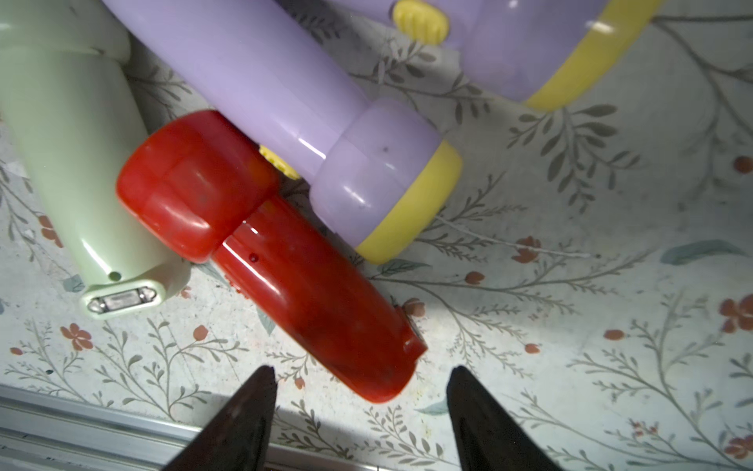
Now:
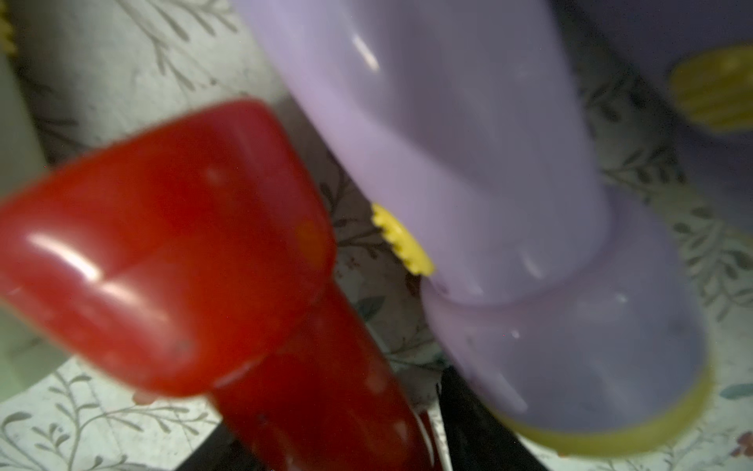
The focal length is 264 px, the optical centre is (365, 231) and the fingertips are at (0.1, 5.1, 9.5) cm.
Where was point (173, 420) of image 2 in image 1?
[219, 351]
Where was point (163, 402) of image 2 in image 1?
[211, 336]
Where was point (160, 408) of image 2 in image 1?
[210, 341]
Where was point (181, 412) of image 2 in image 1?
[223, 343]
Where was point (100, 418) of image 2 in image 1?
[178, 354]
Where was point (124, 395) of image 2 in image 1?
[188, 333]
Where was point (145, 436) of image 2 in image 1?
[206, 366]
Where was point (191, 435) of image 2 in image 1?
[233, 362]
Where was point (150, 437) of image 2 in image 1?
[208, 367]
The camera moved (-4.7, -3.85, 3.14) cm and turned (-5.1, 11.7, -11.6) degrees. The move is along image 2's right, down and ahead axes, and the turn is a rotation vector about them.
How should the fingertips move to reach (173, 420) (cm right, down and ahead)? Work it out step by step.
In image 1: (219, 351)
Lens distortion: small
Corrected for the turn = (219, 351) rotated by (5.1, -11.7, 11.6) degrees = (122, 299)
Shift in y = 299 − 420 = -121 px
Pixels from centre = 299 − 231 = 68 px
Depth = (focal length × move down − pixels from centre × move ahead) / shift = (264 × (-3.85) − 68 × 3.14) / (-121) = (-1016.4 − 213.52) / (-121) = -1229.92 / (-121) = 10.2 cm
Right of the camera ≈ -7.4 cm
Down from the camera ≈ 6.9 cm
Offset = (right, down, depth) − fingertips = (-7.4, 6.9, 10.2) − (0.1, 5.1, 9.5) = (-7.5, 1.8, 0.7) cm
Would the fingertips close on that exact spot? no
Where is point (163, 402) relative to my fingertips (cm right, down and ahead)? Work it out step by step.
In image 1: (211, 336)
Lens distortion: small
Corrected for the turn = (211, 336) rotated by (5.1, -11.7, 11.6) degrees = (115, 282)
Shift in y = 282 − 402 = -120 px
Pixels from centre = 282 − 231 = 51 px
Depth = (focal length × move down − pixels from centre × move ahead) / shift = (264 × (-3.85) − 51 × 3.14) / (-120) = (-1016.4 − 160.14) / (-120) = -1176.54 / (-120) = 9.8 cm
Right of the camera ≈ -7.5 cm
Down from the camera ≈ 6.0 cm
Offset = (right, down, depth) − fingertips = (-7.5, 6.0, 9.8) − (0.1, 5.1, 9.5) = (-7.6, 0.9, 0.3) cm
Would the fingertips close on that exact spot? no
